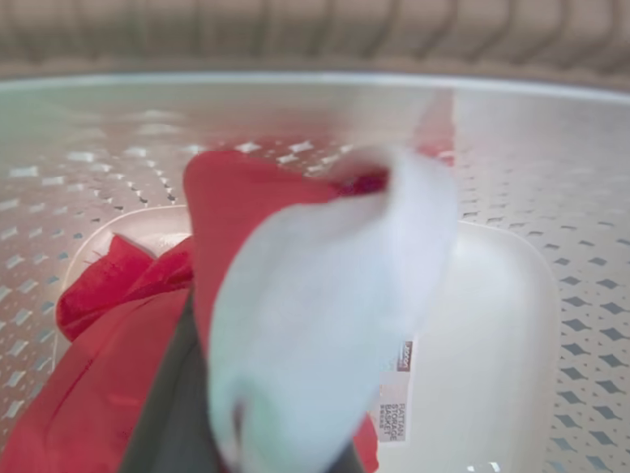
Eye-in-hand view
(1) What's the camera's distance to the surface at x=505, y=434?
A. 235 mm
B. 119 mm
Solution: A
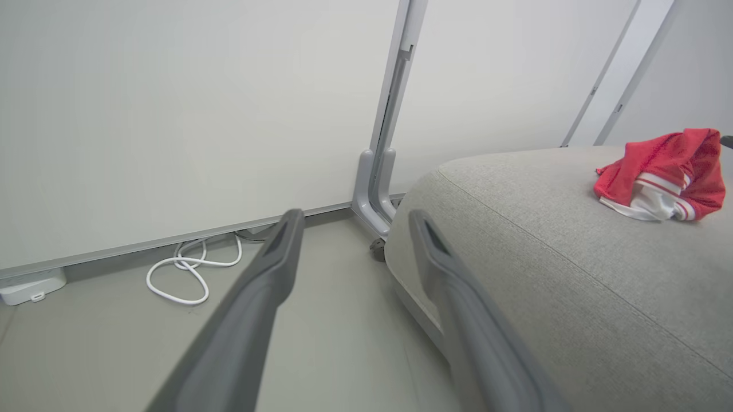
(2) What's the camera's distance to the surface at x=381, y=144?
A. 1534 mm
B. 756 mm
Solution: B
